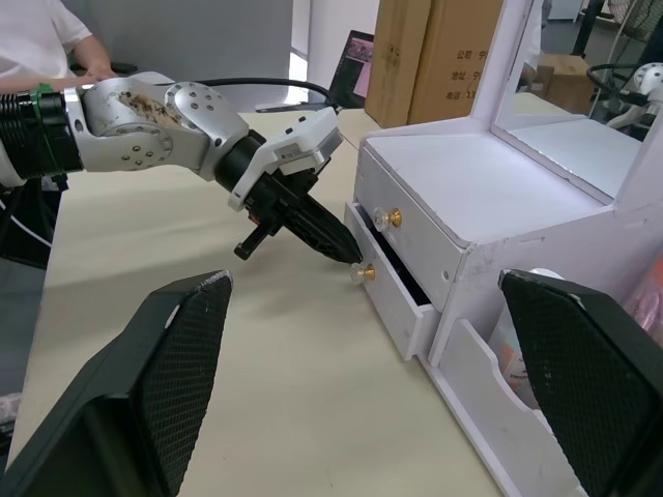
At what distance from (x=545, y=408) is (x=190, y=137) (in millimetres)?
276

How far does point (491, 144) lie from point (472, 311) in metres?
0.167

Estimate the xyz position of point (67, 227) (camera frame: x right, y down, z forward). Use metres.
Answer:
(-0.262, -0.016, 0.403)

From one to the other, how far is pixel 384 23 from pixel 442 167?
471 mm

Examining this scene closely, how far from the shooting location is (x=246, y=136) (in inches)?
12.35

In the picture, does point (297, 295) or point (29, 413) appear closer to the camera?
point (29, 413)

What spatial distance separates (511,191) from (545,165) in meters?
0.059

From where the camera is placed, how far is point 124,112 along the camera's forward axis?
0.893ft

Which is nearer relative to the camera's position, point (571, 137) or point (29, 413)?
point (29, 413)

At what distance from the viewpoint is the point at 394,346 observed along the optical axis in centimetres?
31.7

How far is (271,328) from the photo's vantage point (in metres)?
0.321

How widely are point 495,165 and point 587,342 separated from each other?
0.271m

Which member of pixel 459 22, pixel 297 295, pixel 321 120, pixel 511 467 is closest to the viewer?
pixel 511 467

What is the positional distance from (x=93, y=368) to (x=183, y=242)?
354 millimetres

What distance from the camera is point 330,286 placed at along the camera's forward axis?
0.364m

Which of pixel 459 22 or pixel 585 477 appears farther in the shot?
pixel 459 22

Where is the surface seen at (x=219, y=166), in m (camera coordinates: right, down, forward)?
(-0.086, -0.059, 0.311)

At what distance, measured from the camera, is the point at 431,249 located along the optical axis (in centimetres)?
26.1

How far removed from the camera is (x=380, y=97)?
2.344 feet

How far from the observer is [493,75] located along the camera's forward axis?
348 mm

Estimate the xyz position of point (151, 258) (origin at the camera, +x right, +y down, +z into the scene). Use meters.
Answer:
(-0.166, 0.014, 0.376)

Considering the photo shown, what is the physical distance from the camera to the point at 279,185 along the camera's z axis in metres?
0.302

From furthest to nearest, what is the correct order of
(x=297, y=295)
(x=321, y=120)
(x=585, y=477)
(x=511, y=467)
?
(x=297, y=295) → (x=321, y=120) → (x=511, y=467) → (x=585, y=477)
